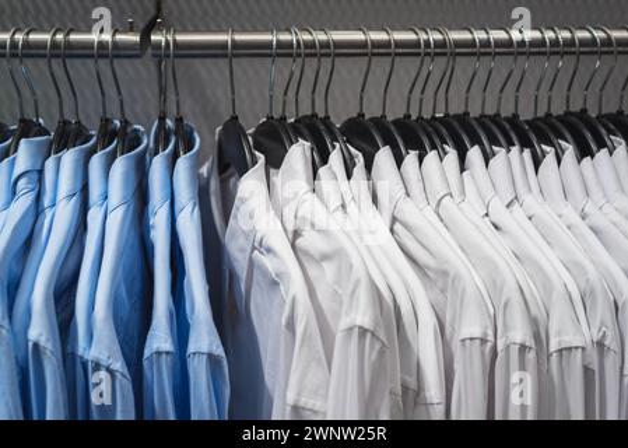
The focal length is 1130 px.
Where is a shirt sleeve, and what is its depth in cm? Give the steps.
Pixel: (360, 377)
Endpoints: (358, 419), (360, 326)
Span in pixels = sqrt((360 - 358)^2 + (419 - 326)^2) = 93 px
True span: about 9.1 cm
Distance from the camera = focal length * true span / span in pixels = 1130 * 9.1 / 93 = 110.6 cm
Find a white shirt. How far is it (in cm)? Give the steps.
Pixel: (336, 296)
Endpoints: (291, 147), (375, 416)
Span in pixels = sqrt((375 - 291)^2 + (416 - 147)^2) = 282 px
True span: about 28.4 cm
Distance from the camera = focal length * true span / span in pixels = 1130 * 28.4 / 282 = 113.8 cm
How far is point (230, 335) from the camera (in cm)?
131.6
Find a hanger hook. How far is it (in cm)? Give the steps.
Pixel: (27, 73)
Endpoints: (24, 30), (37, 119)
Span in pixels = sqrt((37 - 24)^2 + (119 - 30)^2) = 90 px
True span: about 10.6 cm
Distance from the camera = focal length * true span / span in pixels = 1130 * 10.6 / 90 = 133.1 cm
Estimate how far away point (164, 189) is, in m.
1.24
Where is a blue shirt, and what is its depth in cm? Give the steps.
Pixel: (162, 293)
Endpoints: (154, 125), (162, 419)
Span in pixels = sqrt((162 - 154)^2 + (419 - 125)^2) = 294 px
True span: about 30.3 cm
Distance from the camera = focal length * true span / span in pixels = 1130 * 30.3 / 294 = 116.5 cm
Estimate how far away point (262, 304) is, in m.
1.22
